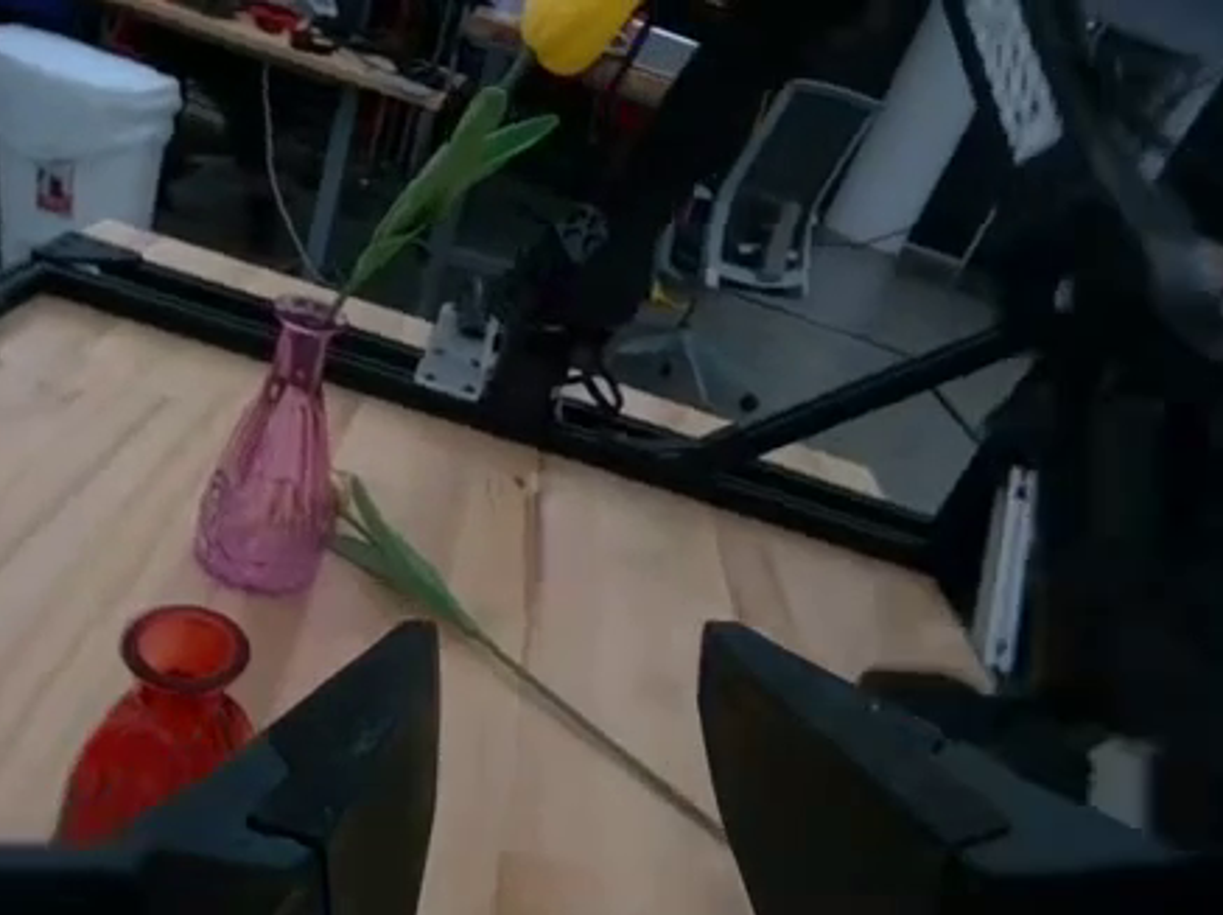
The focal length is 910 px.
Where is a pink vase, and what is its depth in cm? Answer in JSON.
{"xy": [272, 499], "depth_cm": 45.1}
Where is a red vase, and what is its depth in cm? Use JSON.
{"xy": [172, 731], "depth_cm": 27.5}
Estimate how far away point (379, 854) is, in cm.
7.3
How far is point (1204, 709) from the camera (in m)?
0.291
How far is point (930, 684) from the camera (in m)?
0.369
